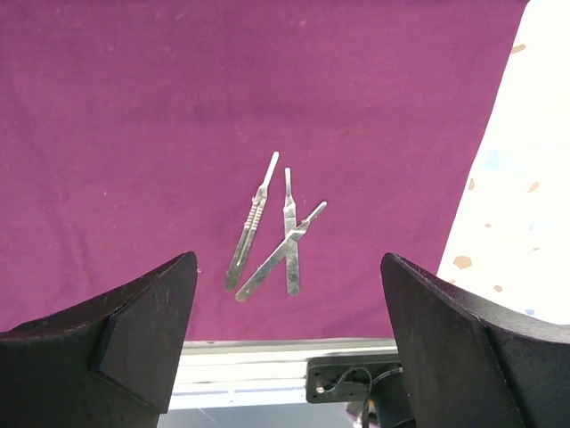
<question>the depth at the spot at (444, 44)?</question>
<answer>Close to 218 millimetres.</answer>
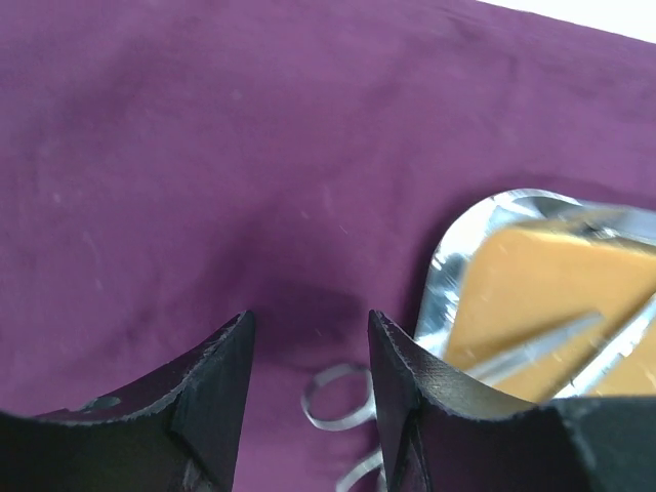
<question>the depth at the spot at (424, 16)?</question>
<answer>Close to 138 millimetres.</answer>
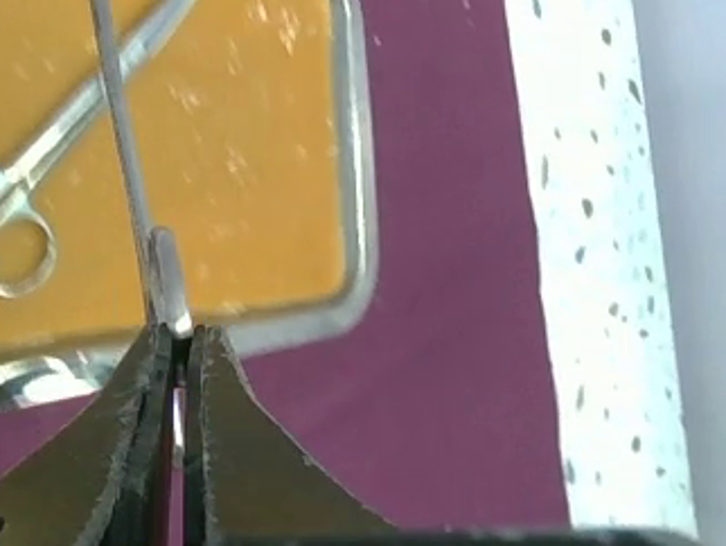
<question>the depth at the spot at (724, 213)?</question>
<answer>Close to 816 millimetres.</answer>
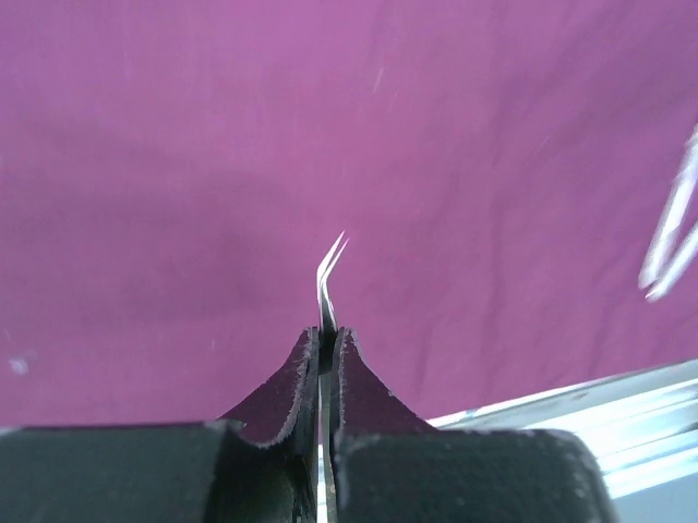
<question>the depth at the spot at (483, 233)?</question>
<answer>Close to 243 millimetres.</answer>
